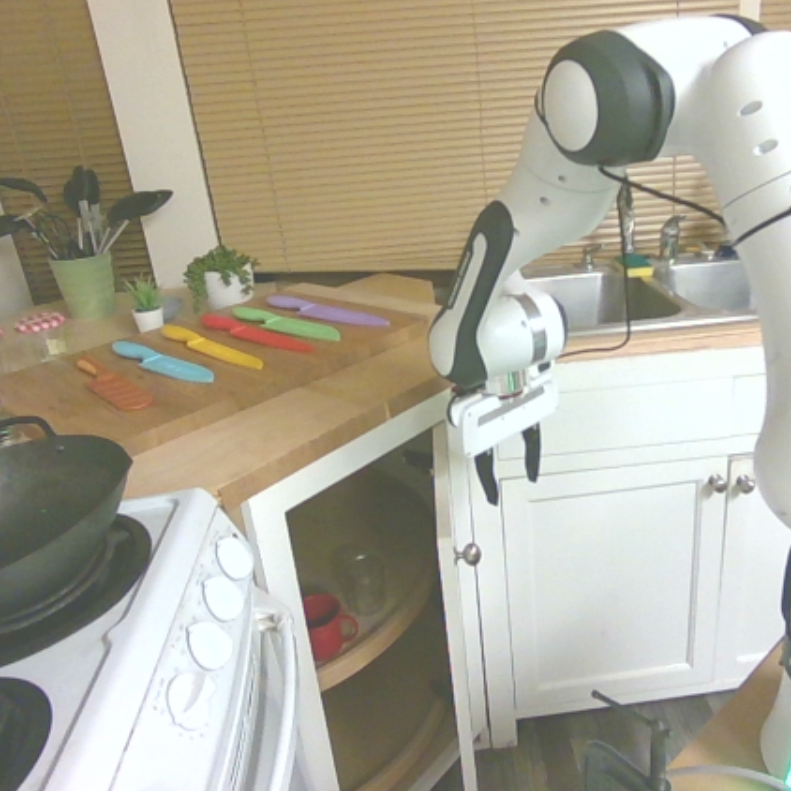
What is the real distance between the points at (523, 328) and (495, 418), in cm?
18.8
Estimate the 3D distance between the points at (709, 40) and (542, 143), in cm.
18.5
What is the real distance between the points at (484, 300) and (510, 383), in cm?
22.6
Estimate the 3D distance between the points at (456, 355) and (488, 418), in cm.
18.6
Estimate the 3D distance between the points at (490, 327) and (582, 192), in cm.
22.0
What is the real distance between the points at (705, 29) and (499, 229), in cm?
27.3
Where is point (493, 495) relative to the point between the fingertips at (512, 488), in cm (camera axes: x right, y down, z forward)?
-3.0, 0.5, -3.6
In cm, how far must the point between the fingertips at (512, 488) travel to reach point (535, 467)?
4.7
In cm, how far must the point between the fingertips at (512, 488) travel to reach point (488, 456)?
9.4
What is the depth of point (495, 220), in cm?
78.1
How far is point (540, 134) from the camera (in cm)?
72.2
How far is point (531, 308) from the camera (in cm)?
92.5
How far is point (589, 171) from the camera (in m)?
0.72
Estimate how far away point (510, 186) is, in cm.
78.4
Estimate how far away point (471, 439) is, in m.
1.03
